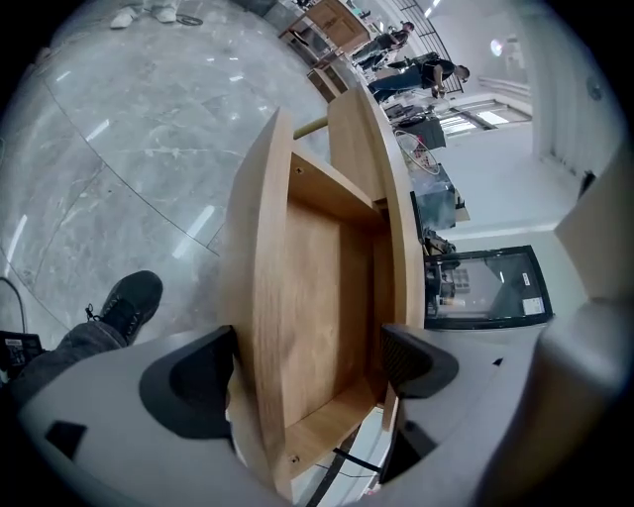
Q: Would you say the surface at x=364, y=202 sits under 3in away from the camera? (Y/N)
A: N.
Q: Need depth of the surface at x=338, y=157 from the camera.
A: 11.8in.
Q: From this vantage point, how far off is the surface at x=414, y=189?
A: 49.0in.
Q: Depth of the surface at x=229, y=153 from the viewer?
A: 17.5in.
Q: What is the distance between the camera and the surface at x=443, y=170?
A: 43.5in.
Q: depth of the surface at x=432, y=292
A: 23.6in.
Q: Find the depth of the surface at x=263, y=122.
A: 22.1in.
